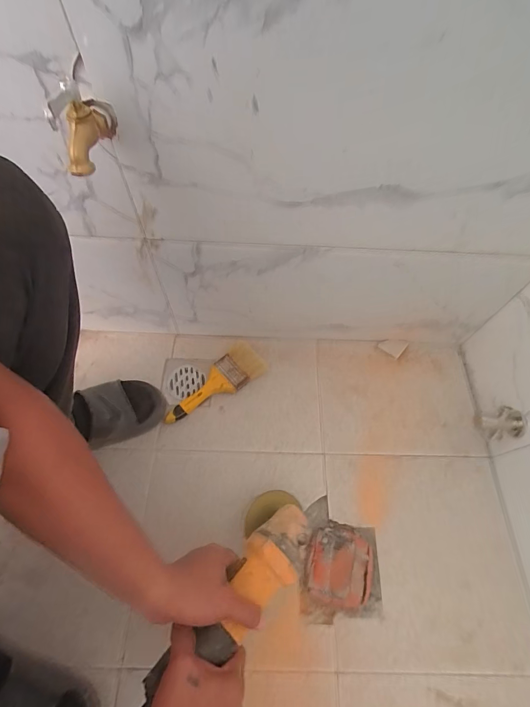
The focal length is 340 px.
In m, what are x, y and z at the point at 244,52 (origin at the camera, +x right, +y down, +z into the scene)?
(-0.018, -0.259, 0.299)

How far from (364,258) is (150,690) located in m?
0.58

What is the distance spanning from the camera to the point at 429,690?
0.46 metres

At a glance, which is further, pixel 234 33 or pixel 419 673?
pixel 419 673

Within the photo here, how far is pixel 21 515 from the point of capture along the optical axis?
298 millimetres

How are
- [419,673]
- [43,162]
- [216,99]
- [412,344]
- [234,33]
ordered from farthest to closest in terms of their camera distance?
[412,344]
[419,673]
[43,162]
[216,99]
[234,33]

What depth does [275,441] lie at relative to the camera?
2.021 ft

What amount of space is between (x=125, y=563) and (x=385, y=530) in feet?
1.35

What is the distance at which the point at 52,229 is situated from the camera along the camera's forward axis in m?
0.32

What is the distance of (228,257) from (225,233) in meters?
0.05

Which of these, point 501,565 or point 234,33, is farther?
point 501,565

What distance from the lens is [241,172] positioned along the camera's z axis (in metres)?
0.41

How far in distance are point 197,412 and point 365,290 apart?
368 mm

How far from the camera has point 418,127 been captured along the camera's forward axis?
0.44m

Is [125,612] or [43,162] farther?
[125,612]

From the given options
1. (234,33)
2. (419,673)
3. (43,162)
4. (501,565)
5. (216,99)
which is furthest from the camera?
(501,565)

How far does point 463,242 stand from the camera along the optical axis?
481mm

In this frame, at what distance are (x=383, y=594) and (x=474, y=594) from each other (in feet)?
0.45

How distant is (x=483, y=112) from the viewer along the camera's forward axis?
1.326 feet

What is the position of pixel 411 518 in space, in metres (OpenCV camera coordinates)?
(0.243, 0.272, 0.561)

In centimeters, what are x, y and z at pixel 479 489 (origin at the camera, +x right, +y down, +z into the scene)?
(37.5, 23.7, 59.3)

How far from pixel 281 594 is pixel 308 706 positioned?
12.7 cm

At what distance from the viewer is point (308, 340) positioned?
708mm
